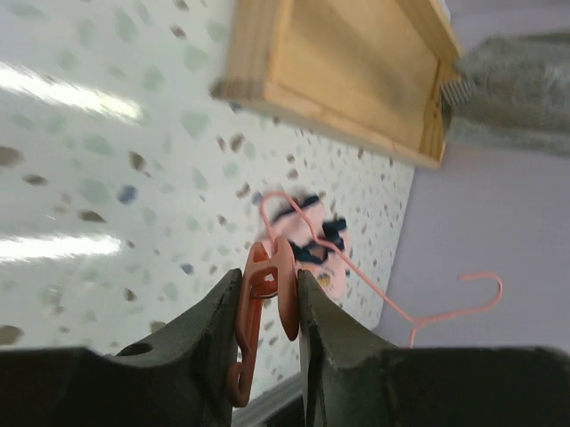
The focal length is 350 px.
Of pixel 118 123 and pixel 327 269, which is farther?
pixel 327 269

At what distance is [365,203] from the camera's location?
60.6cm

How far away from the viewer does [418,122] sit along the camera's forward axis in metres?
0.70

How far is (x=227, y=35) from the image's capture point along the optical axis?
30.1 centimetres

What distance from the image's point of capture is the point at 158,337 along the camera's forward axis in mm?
80

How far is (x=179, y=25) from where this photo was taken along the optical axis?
0.869 ft

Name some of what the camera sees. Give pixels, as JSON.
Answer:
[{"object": "pink clip", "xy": [267, 294]}]

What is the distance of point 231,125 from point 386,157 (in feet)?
1.26

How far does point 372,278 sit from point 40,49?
64.7cm

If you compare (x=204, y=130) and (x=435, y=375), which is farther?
(x=204, y=130)

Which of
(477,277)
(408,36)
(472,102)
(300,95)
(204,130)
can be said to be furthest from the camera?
(477,277)

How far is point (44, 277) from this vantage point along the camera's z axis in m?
0.23

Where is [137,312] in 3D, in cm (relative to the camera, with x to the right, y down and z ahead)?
(-13.0, 8.2, 29.3)

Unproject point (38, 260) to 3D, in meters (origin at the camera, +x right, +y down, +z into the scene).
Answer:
(-0.165, 0.029, 0.225)

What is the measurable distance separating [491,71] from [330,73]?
0.823 feet

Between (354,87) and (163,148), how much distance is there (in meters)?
0.30

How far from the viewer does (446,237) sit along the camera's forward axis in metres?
0.74

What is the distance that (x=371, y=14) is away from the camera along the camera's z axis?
18.53 inches
